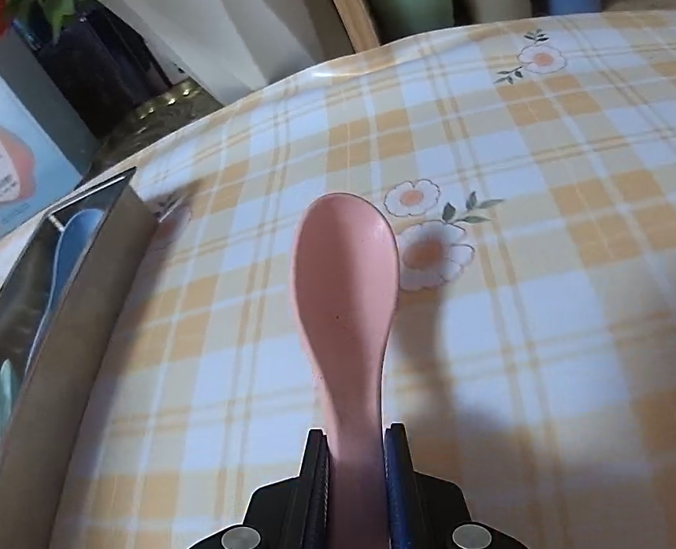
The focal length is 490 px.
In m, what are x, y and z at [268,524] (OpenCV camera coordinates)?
(-0.013, 0.045, 0.079)

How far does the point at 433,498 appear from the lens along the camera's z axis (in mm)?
86

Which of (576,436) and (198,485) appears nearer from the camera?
(576,436)

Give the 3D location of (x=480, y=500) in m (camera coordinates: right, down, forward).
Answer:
(0.041, 0.064, 0.124)

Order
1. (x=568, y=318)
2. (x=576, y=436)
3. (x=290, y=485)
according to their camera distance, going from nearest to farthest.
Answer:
(x=290, y=485)
(x=576, y=436)
(x=568, y=318)

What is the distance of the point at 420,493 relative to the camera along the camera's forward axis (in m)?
0.09

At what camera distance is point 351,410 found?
0.12 m

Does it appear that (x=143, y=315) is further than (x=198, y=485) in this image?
Yes

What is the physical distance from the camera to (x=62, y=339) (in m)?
0.21

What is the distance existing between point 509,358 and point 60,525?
200 millimetres

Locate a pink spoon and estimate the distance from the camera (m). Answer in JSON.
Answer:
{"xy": [347, 288], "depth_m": 0.145}

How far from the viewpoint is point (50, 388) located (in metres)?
0.19

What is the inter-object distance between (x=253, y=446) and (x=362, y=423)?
66mm

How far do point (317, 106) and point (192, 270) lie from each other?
13.5 centimetres

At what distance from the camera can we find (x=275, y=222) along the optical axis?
0.819 ft

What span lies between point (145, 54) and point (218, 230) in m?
0.45

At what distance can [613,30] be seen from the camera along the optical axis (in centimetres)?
27.2

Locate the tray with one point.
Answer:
(48, 312)

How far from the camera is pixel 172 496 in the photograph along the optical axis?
0.16m
